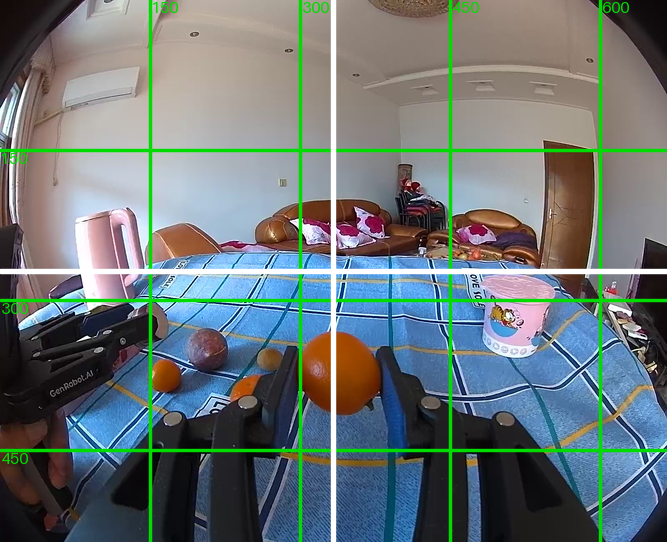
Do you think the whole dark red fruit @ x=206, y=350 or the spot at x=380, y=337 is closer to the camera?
The whole dark red fruit @ x=206, y=350

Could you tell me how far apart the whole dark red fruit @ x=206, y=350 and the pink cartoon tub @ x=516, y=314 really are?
~0.347 metres

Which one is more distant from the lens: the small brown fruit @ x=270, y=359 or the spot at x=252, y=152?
The spot at x=252, y=152

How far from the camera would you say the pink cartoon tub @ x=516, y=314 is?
~0.240 metres

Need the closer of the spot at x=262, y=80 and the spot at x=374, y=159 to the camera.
The spot at x=262, y=80

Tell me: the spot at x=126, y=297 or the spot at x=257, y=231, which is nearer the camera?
The spot at x=126, y=297

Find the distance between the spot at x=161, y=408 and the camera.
~0.189 metres

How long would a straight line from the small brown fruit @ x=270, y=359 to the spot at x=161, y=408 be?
~0.131 metres

